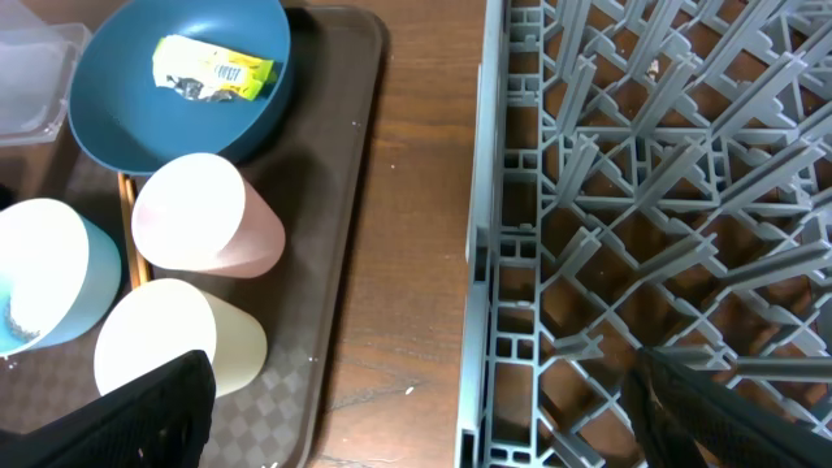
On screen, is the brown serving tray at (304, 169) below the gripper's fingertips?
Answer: No.
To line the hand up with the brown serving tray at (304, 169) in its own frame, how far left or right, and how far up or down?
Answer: 0.092 meters to the left and 0.028 meters down.
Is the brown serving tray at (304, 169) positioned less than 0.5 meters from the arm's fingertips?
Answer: Yes.
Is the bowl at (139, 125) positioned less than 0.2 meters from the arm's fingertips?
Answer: No.
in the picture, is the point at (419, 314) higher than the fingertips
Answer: Yes.
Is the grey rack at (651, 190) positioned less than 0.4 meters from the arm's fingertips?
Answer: Yes.
